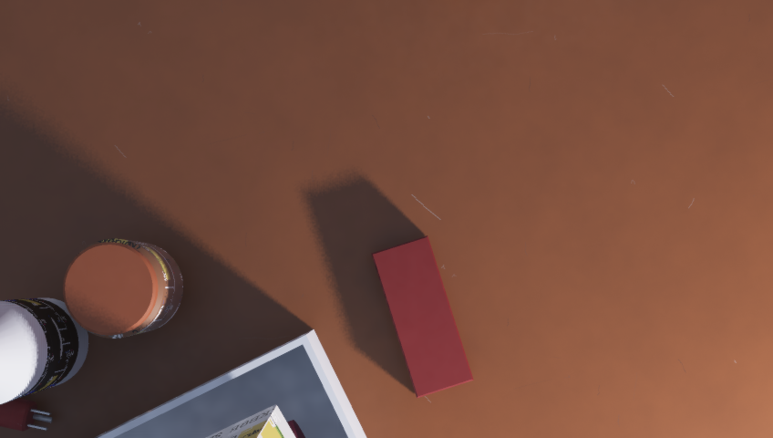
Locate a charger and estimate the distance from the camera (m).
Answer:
(22, 414), 1.190 m

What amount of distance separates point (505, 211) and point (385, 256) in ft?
0.375

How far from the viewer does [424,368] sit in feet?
3.934

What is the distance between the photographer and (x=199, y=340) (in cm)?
123.1

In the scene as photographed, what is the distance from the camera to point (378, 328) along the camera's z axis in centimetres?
123.2

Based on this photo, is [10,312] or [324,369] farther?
[324,369]

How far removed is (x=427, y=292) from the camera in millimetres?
1202

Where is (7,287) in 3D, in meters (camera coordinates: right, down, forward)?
(-0.322, 0.059, 1.232)

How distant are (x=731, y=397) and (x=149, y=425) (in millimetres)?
493

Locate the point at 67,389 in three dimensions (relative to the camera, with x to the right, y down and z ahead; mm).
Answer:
(-270, 144, 1229)

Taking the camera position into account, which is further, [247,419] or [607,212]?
[607,212]

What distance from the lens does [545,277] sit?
123.3 cm

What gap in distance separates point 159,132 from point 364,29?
196 mm

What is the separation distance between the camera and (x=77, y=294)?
109.6 centimetres

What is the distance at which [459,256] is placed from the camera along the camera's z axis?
1.234 meters

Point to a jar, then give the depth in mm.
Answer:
[122, 287], 1096 mm

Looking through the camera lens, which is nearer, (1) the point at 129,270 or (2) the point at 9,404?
(1) the point at 129,270

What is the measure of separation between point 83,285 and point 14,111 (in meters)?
0.219

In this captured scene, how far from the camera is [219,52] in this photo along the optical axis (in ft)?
4.071
